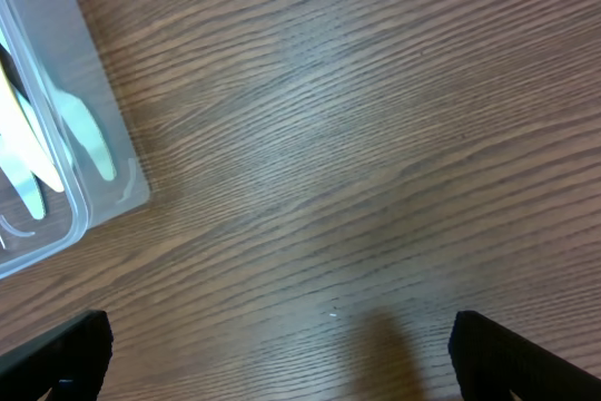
Prompt: Can you tell how far the white plastic utensil at (x=5, y=113) is from the camera?
A. 111 millimeters B. 484 millimeters C. 182 millimeters D. 296 millimeters
Response: D.

Prompt: Which direction, left or right, aligns the end effector with the white plastic utensil at (x=5, y=113)?
A. right B. left
Response: B.

Prompt: Along the gripper frame's vertical axis, how far is the white plastic utensil at (x=5, y=113) from where the gripper points?
Response: 13 millimeters up

